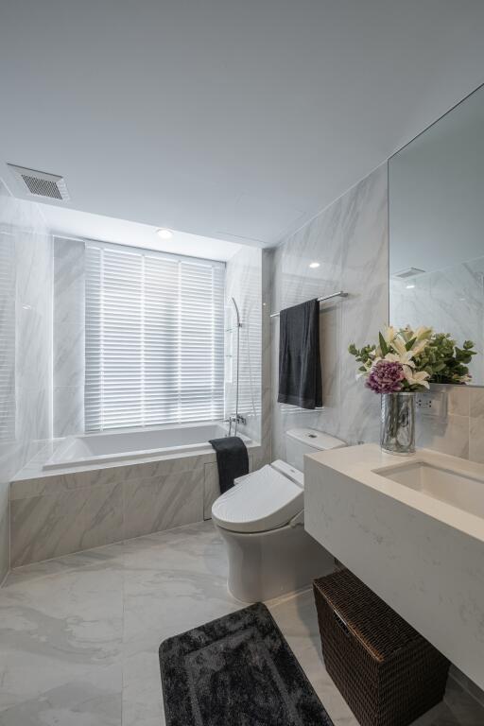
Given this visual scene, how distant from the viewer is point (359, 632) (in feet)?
3.20

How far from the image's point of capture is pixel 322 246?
1880 millimetres

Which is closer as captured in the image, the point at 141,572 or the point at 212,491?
the point at 141,572

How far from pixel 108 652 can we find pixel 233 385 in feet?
7.22

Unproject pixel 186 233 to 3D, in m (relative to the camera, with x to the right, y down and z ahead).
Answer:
(-0.45, -1.07, 2.34)

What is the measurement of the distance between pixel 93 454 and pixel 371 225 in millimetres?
2827

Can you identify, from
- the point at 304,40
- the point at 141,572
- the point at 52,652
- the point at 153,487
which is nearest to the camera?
the point at 304,40

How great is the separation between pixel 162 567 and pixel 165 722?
0.78m

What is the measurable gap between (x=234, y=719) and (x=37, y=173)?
258 centimetres

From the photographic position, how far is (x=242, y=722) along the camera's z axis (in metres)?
0.98

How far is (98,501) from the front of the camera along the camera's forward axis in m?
1.90

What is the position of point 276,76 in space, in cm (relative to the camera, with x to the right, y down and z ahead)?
(12, -102, 102)

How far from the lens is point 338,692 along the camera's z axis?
3.52ft

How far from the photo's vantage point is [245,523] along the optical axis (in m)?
1.39

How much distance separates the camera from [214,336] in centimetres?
334

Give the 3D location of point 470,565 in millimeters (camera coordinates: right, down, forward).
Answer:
(472, 419, 590)

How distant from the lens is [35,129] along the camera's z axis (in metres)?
1.26

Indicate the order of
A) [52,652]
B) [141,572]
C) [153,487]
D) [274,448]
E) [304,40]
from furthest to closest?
1. [274,448]
2. [153,487]
3. [141,572]
4. [52,652]
5. [304,40]

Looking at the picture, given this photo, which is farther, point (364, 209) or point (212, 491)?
point (212, 491)

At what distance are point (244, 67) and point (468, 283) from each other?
113 centimetres

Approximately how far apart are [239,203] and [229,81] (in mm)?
782

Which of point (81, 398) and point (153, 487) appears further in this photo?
point (81, 398)

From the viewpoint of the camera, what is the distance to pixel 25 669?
115 cm
